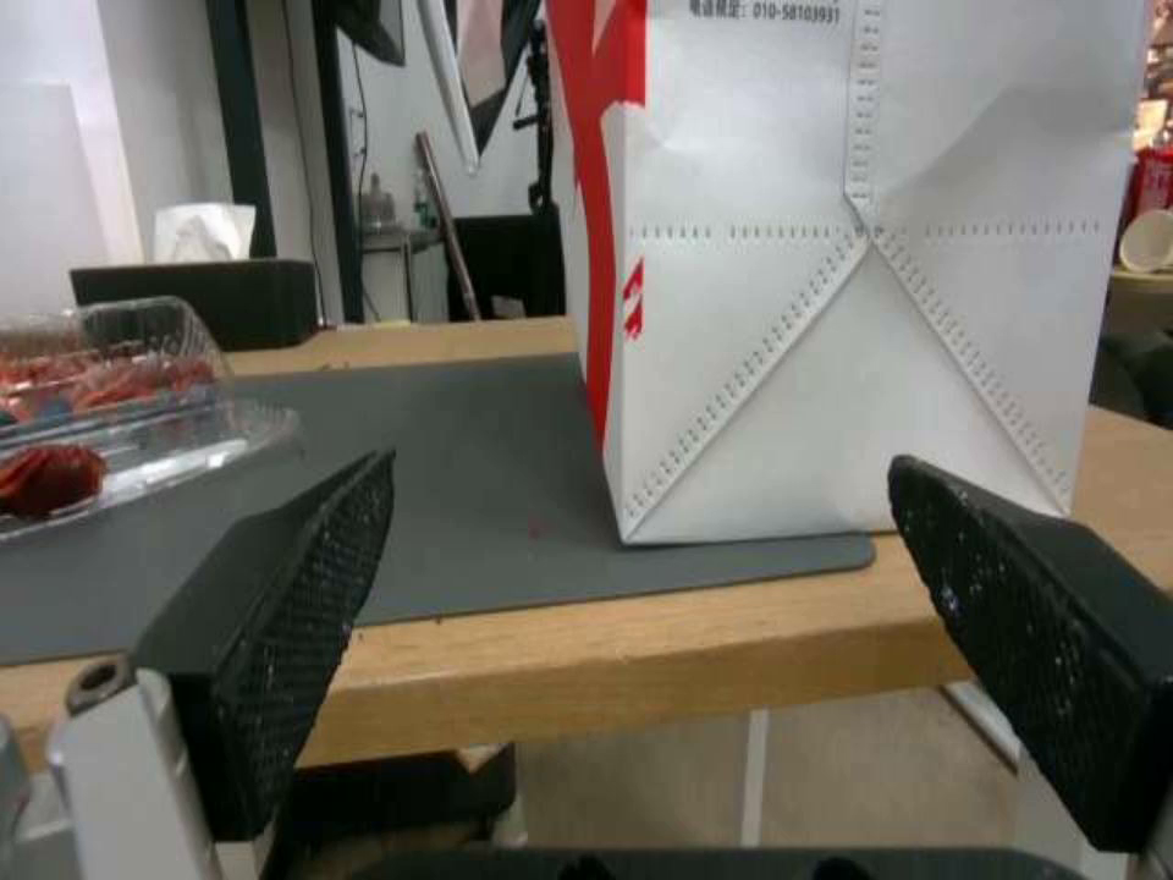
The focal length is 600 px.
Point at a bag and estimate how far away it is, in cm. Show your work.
Position in the image: (830, 271)
Edge pixels: (616, 271), (1108, 271)
Size in the image = 1108 - 616 = 492 px
Real size ≈ 19.7 cm
Distance from the camera = focal length * real size / size in the image = 600 * 19.7 / 492 = 24.0 cm
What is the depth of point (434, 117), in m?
2.698
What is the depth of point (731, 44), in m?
0.212
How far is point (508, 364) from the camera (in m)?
0.594
